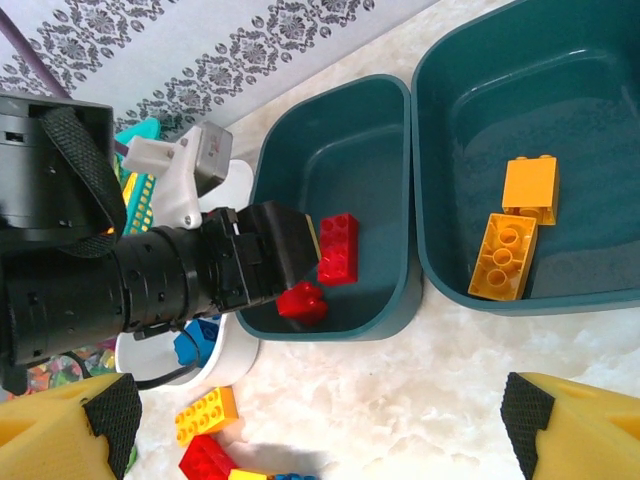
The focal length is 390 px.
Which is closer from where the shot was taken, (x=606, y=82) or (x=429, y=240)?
(x=429, y=240)

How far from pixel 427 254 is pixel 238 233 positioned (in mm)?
126

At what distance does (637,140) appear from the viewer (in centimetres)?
27.7

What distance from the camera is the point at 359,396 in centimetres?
32.0

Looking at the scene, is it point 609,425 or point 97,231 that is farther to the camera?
point 97,231

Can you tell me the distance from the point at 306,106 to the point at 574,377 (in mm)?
326

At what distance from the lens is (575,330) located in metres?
0.256

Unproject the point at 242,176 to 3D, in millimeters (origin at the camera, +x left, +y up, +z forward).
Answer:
(90, 79, 456)

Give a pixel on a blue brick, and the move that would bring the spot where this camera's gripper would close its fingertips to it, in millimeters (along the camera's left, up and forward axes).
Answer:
(190,345), offset (134, -69, 311)

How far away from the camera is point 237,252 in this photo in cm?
22.9

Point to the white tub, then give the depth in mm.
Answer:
[240, 350], 362 mm

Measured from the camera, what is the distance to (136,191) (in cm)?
44.9

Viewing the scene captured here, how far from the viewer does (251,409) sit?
14.68 inches

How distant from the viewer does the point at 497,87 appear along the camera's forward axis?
352 mm

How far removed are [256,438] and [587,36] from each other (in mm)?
438

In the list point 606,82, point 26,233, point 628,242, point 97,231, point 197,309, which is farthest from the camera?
point 606,82

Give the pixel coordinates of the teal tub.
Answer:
(580,90)

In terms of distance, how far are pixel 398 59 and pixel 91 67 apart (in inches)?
15.31

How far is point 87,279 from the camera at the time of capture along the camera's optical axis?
18.5 cm

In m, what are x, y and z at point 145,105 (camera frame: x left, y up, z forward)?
(0.249, 0.198, 0.557)
